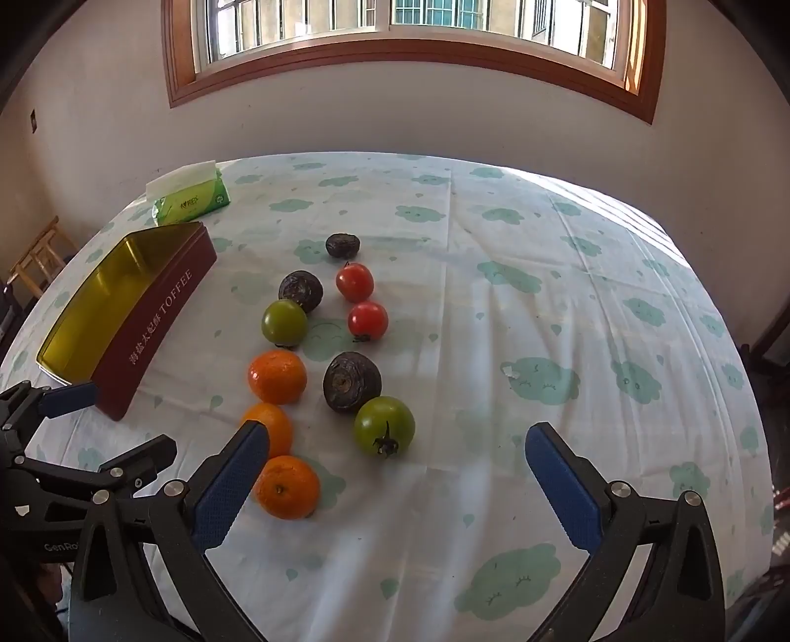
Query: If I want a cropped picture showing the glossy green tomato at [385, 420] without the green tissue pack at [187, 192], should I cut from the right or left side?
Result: left
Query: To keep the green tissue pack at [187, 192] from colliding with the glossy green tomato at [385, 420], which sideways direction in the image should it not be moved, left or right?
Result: right
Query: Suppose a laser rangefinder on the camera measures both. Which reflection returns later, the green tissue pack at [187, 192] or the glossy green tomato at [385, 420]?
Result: the green tissue pack
